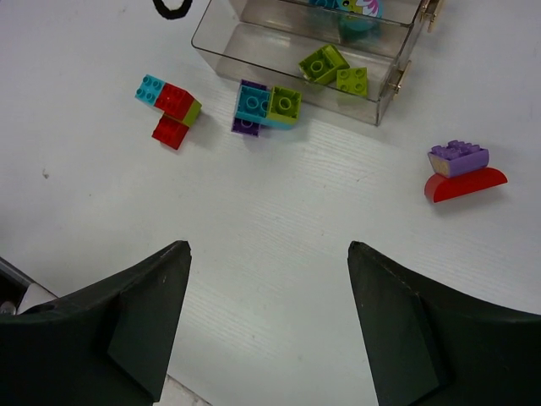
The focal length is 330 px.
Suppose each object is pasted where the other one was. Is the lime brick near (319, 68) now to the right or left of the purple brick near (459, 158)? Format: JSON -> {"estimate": "right"}
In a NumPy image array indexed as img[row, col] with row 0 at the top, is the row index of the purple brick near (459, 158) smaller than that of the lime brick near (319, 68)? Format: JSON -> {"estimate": "no"}
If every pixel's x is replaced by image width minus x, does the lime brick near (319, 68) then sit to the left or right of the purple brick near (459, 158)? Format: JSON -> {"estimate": "right"}
